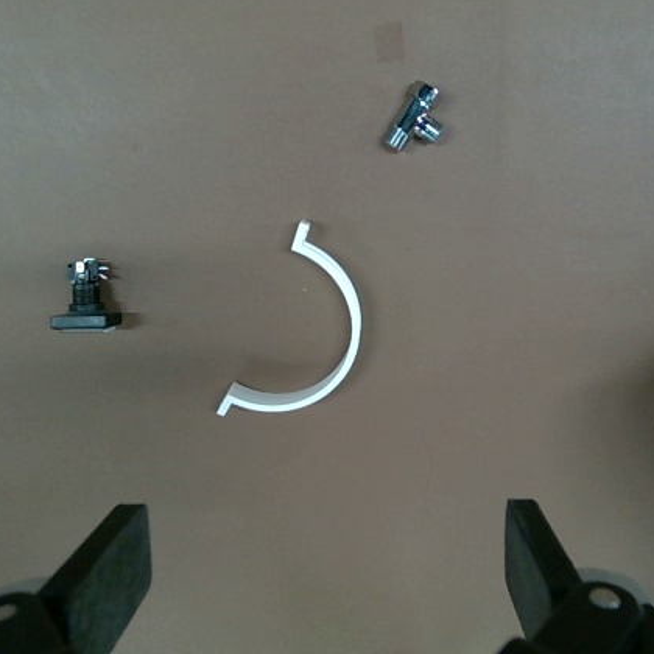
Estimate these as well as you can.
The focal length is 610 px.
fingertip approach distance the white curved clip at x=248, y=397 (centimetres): 38.6
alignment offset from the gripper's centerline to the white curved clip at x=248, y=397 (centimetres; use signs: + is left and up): 10.2, -7.4
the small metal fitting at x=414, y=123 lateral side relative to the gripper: right
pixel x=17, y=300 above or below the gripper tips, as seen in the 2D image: above
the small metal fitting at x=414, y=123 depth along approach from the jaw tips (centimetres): 35.3
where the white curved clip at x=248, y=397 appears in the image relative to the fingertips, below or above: above
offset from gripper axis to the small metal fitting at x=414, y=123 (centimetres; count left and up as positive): -4.8, 16.7
